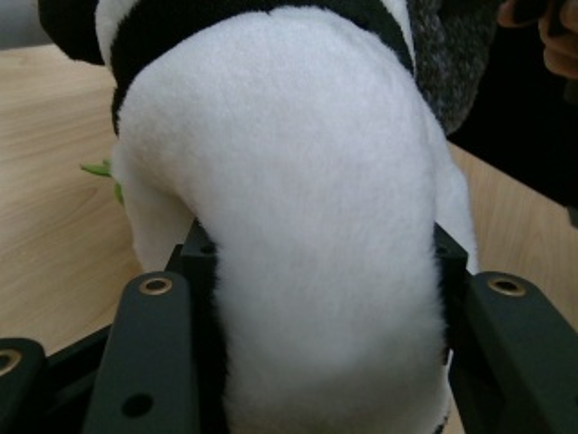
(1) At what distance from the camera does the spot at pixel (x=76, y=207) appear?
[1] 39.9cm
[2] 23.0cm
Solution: 2
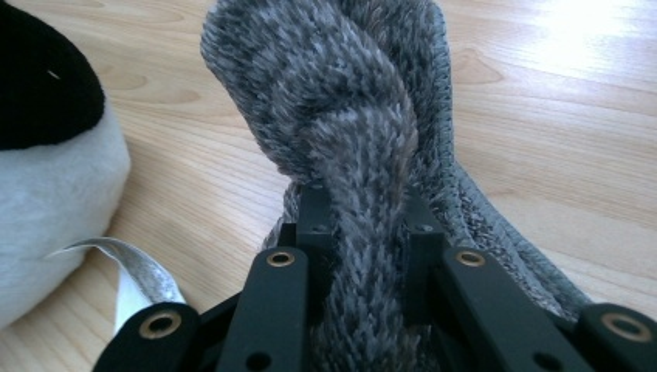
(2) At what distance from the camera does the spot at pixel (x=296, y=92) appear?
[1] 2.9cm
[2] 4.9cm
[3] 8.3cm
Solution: 3
